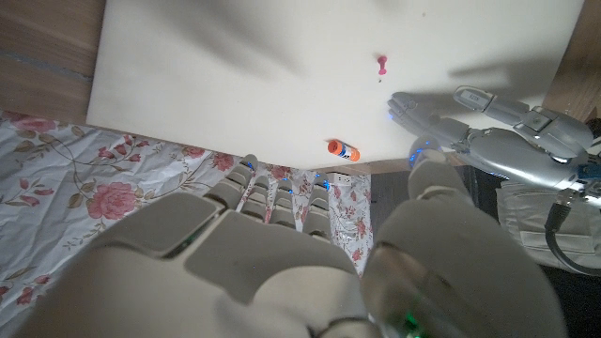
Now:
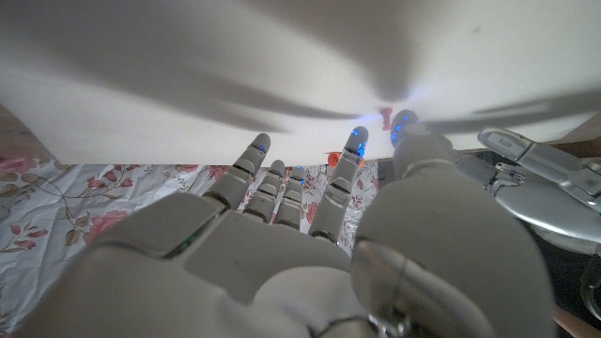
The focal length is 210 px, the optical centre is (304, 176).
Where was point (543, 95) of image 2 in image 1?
[499, 55]
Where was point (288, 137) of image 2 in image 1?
[300, 98]
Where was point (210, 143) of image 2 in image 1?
[232, 99]
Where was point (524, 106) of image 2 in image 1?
[488, 71]
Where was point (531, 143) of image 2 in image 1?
[493, 95]
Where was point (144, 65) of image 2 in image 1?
out of view
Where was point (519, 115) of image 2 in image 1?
[487, 88]
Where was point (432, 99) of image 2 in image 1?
[418, 48]
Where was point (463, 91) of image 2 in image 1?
[440, 39]
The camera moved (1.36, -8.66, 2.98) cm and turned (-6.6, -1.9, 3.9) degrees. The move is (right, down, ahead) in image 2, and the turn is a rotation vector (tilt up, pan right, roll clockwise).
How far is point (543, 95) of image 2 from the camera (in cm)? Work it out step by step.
Same point in image 1: (499, 55)
Lens distortion: small, but non-square pixels can throw off triangulation
Depth by eye ~ 14.7 cm
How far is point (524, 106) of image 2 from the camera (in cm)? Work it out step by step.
Same point in image 1: (488, 71)
Lens distortion: small, but non-square pixels can throw off triangulation
Depth by eye ~ 16.9 cm
